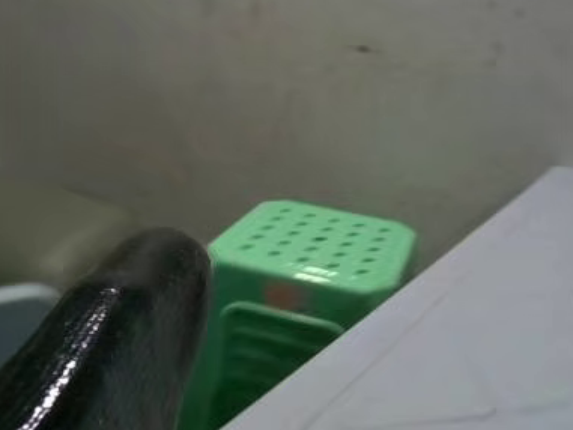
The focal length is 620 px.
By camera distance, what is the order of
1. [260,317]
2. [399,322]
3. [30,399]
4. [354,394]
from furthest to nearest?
[260,317]
[399,322]
[354,394]
[30,399]

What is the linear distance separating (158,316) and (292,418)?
227 millimetres

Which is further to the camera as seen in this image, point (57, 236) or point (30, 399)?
point (57, 236)

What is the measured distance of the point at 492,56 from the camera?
2.978ft

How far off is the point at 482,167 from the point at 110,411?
959mm

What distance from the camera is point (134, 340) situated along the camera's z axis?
0.072 metres

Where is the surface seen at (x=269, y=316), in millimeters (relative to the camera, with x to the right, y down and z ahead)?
(-21, 139, 841)

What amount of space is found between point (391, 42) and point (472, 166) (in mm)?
244

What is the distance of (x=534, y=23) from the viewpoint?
34.06 inches

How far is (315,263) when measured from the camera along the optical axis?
848 millimetres

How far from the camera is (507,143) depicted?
92.7cm

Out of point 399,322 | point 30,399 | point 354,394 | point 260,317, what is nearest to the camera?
point 30,399

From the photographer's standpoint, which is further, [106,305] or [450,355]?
[450,355]

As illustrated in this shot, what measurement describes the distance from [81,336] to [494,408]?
28.9cm

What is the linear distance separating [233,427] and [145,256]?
212 millimetres

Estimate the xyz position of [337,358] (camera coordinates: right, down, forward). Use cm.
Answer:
(2.9, 8.0, 33.7)

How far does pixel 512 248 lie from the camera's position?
1.755ft

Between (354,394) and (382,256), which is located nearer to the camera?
(354,394)

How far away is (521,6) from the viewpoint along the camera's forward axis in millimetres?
869

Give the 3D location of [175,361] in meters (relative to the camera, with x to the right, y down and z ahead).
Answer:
(-0.015, 0.020, 0.086)

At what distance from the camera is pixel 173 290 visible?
85mm

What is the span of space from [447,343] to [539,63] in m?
0.658

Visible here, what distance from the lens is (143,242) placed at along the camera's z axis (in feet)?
0.310
